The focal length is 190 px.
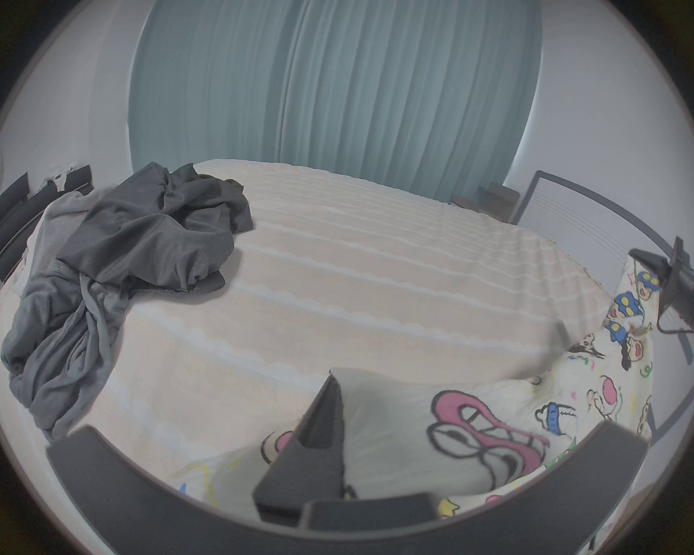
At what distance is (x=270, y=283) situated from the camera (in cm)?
20.6

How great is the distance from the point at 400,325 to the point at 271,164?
1.053 metres

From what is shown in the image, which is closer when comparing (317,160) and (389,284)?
(389,284)

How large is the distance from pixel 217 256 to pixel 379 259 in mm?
224

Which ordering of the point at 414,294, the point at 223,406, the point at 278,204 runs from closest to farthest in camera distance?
the point at 223,406 < the point at 414,294 < the point at 278,204

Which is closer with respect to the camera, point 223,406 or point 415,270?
point 223,406

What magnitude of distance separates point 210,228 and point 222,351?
155 mm

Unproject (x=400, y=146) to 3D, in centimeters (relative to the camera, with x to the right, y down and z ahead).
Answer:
(36.3, -88.3, 107.6)

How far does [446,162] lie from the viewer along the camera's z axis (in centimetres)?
110.2

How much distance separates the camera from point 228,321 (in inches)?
6.11

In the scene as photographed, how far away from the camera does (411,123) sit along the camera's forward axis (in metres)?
0.969

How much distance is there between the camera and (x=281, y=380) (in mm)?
127

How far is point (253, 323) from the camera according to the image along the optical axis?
0.524ft

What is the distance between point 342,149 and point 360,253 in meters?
1.159

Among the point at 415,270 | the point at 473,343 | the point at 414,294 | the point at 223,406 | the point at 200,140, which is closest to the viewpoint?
the point at 223,406

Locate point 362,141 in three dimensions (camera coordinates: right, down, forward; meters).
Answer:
(0.108, -0.900, 1.072)

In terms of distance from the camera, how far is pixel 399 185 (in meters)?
1.245

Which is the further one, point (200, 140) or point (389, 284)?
point (200, 140)

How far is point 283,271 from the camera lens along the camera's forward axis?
0.745 ft

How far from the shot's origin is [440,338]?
0.189m

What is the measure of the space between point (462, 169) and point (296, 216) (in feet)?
4.611

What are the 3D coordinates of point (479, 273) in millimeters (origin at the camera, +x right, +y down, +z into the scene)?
(273, -8, 335)

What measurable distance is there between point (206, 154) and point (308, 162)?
888mm
